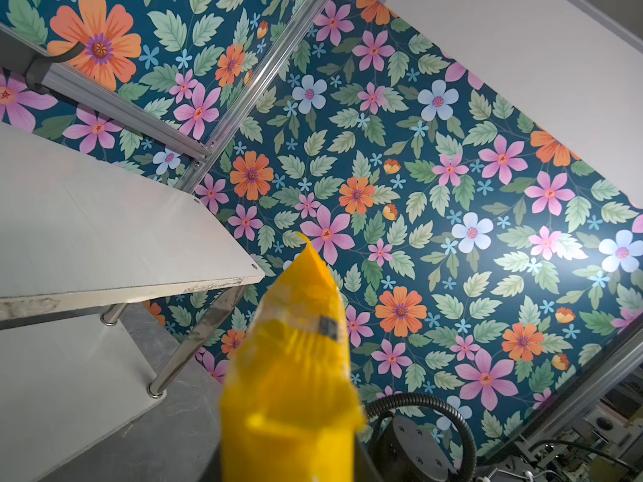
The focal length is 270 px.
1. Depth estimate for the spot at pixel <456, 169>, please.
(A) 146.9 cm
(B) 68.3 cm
B
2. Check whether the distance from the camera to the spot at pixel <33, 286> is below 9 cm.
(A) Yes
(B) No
B
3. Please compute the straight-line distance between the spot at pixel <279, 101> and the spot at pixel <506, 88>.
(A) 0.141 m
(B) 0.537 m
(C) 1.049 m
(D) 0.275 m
B
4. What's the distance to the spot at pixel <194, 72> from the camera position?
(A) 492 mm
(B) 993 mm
A
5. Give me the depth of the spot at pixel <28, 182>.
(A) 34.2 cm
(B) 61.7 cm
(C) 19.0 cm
C
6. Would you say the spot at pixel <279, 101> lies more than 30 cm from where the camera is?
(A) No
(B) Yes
B
